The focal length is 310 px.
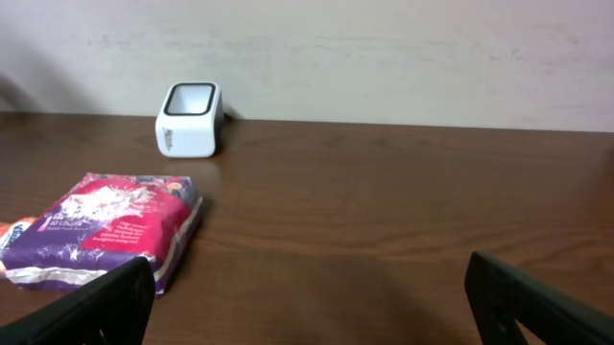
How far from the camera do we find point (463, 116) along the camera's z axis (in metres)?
0.580

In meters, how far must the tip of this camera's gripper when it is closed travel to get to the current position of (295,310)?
0.187

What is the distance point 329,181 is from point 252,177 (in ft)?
0.352

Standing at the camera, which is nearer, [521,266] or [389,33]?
[521,266]

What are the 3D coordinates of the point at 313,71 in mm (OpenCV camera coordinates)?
(16, -179, 557)

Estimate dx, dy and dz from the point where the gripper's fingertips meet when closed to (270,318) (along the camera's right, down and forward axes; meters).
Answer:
(-0.028, 0.087, 0.160)

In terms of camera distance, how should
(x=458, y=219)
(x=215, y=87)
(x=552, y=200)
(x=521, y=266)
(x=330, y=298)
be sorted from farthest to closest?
(x=215, y=87)
(x=552, y=200)
(x=458, y=219)
(x=521, y=266)
(x=330, y=298)

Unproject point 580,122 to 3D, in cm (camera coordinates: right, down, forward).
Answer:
(51.1, -9.0, 56.9)

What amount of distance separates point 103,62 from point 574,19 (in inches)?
31.85

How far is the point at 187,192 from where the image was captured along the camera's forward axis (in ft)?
1.072

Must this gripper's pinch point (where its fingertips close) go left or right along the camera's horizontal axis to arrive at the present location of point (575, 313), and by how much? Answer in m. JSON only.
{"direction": "right", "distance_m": 0.052}

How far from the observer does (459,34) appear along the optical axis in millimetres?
510

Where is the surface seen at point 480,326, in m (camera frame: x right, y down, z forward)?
(0.050, 0.045, 0.088)

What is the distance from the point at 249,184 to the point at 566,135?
570mm

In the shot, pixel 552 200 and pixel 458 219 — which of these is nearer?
pixel 458 219

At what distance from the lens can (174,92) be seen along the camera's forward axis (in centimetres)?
50.0

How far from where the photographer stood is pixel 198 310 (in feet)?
0.858

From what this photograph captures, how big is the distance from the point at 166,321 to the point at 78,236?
0.103m

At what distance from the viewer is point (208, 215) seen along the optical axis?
36.9 centimetres

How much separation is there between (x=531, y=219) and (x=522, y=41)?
32.3 centimetres

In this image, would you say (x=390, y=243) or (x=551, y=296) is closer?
(x=551, y=296)

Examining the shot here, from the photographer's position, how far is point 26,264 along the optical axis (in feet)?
0.823

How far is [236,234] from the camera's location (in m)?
0.341

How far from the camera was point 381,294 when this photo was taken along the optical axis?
0.275m

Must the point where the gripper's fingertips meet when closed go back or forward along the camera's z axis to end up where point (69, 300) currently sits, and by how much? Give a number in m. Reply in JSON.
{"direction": "back", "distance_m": 0.026}

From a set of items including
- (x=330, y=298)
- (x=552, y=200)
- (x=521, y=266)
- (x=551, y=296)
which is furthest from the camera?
(x=552, y=200)

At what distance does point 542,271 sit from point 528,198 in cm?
13.0
